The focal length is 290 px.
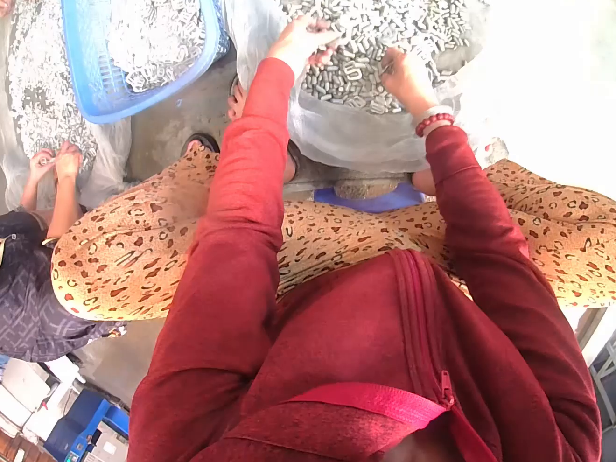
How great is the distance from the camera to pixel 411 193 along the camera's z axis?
52.5cm

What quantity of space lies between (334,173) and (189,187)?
0.976 feet

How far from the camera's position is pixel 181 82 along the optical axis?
0.36 m

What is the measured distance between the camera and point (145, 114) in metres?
0.55

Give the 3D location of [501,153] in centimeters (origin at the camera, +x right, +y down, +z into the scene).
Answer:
(39.0, -15.5, 46.4)

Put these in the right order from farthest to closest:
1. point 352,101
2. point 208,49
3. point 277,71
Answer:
1. point 352,101
2. point 208,49
3. point 277,71

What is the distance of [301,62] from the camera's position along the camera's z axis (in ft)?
1.08

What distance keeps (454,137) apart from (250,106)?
0.808ft

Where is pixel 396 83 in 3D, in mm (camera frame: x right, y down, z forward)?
(127, -208, 353)

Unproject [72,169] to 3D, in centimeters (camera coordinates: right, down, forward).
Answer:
(-60.3, -16.0, 53.9)

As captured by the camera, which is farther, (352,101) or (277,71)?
(352,101)

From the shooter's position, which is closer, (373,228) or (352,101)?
(373,228)

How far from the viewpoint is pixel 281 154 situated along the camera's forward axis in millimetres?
320

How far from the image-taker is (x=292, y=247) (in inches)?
14.51

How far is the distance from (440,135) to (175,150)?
1.808ft

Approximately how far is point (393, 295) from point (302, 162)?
0.40 meters

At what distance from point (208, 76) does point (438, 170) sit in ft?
1.50

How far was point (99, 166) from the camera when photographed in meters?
0.57

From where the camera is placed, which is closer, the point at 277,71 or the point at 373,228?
the point at 277,71

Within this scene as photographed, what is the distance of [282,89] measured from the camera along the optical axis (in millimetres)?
311

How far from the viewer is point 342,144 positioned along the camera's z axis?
17.67 inches

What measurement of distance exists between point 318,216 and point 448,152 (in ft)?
0.67

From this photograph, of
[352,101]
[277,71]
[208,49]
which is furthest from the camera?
[352,101]
